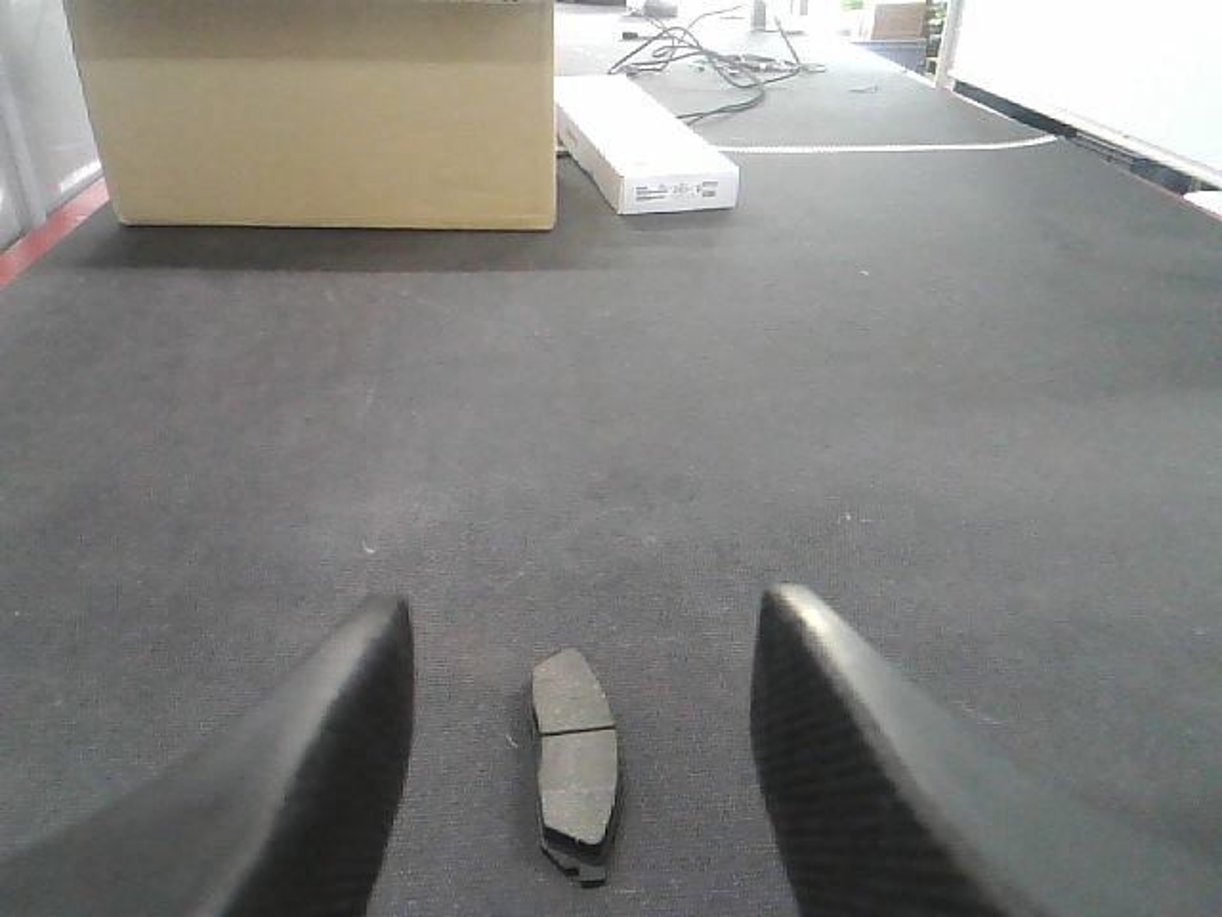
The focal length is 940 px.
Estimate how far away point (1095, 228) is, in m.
1.035
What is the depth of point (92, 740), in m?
0.407
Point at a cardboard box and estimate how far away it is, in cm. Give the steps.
Position in the image: (256, 113)
Opposite edges: (90, 114), (552, 114)
Apparent size = 552 − 90 = 462 px
True size ≈ 44.5 cm
Distance = focal length × true size ÷ apparent size = 940 × 44.5 ÷ 462 = 90.5 cm
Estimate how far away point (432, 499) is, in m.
0.568
